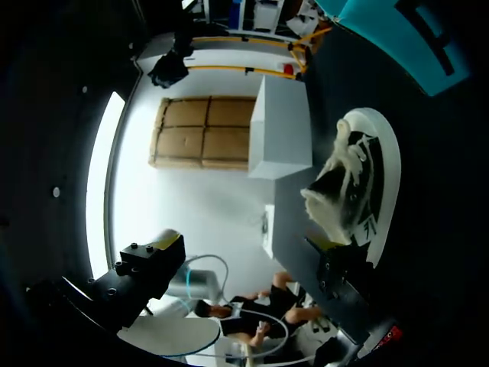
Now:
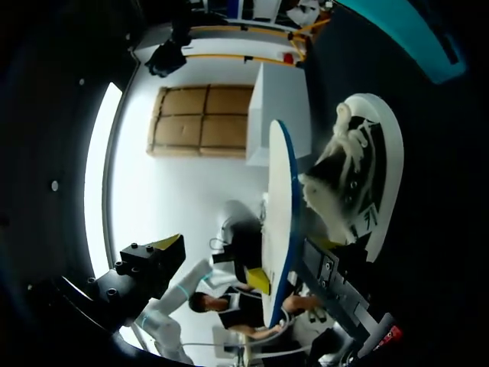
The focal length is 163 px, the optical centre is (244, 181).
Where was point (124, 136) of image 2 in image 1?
[126, 146]
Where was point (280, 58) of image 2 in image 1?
[280, 69]
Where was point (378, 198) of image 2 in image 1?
[377, 209]
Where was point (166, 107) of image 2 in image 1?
[169, 118]
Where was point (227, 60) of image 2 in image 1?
[228, 71]
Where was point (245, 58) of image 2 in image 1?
[246, 69]
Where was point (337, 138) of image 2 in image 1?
[337, 153]
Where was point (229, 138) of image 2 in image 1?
[231, 150]
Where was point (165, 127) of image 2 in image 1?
[167, 138]
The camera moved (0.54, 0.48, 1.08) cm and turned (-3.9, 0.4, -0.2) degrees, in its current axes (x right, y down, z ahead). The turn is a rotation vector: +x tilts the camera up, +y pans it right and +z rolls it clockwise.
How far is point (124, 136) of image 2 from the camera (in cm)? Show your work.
In image 1: (126, 146)
Lens distortion: too large to triangulate
Estimated depth ≈ 154.1 cm
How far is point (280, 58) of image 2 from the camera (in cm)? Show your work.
In image 1: (280, 69)
Lens distortion: too large to triangulate
Estimated depth ≈ 172.1 cm
